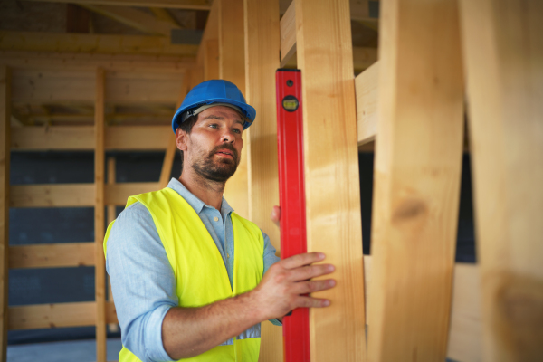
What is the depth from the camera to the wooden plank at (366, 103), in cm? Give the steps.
Edges: (366, 68), (364, 143)
Physical size across the line of sight: about 17.5 cm
Size in the image = sqrt((366 - 364)^2 + (143 - 68)^2) = 75 px
Focal length: about 390 px
Distance from the camera = focal length * physical size / size in the image = 390 * 17.5 / 75 = 91.0 cm
